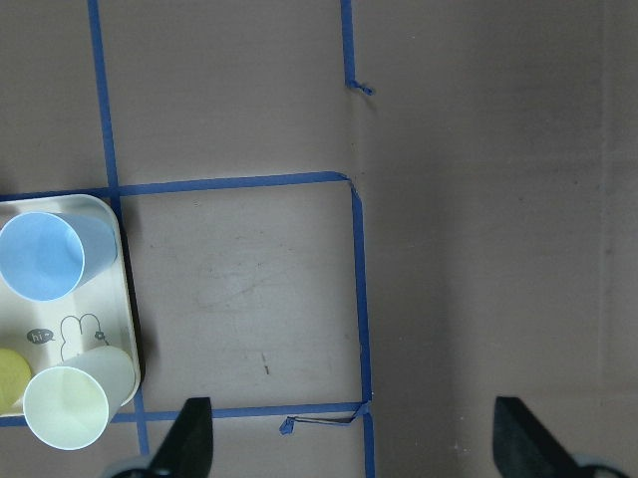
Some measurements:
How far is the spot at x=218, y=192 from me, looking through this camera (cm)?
46 centimetres from the camera.
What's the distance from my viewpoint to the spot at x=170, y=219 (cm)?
Estimated at 46 centimetres.
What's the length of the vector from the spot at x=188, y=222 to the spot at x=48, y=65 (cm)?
My estimate is 20 centimetres.
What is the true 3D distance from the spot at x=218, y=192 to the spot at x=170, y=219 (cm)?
Roughly 6 centimetres.
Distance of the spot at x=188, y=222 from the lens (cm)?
It's roughly 46 centimetres from the lens.
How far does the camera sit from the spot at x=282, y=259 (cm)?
I'd say 46 centimetres.
